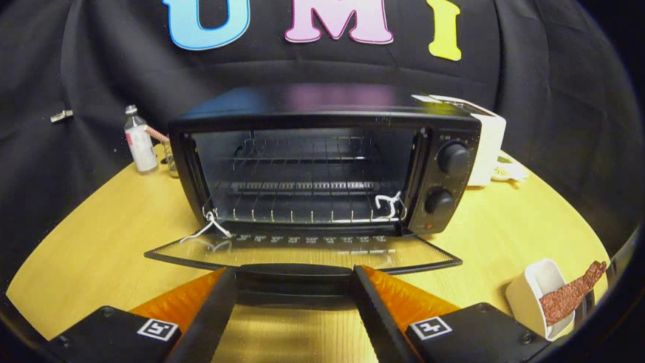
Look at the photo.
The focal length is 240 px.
If you measured straight from the small plastic bottle at x=140, y=141 to the white appliance at x=485, y=141 with a ruler, what would you get? Answer: 71.8 cm
Distance of the yellow wooden table at x=108, y=259 from camera < 10 cm? Answer: No
Is it the spot at pixel x=132, y=173 or the white appliance at x=485, y=141 that's closer to the camera? Answer: The white appliance at x=485, y=141
Which of the spot at pixel x=293, y=100 or the small plastic bottle at x=140, y=141 is the shorter distance from the camera? Answer: The spot at pixel x=293, y=100
In the actual world, the spot at pixel x=155, y=26 is how far from the yellow wooden table at x=108, y=259? Answer: 80.4 cm
Where along the depth axis is the spot at pixel x=389, y=41, counting from the camera? Answer: 66.3 cm
Please estimate how far the spot at pixel x=293, y=100 lies from the spot at pixel x=346, y=274. Answer: 20.8 cm
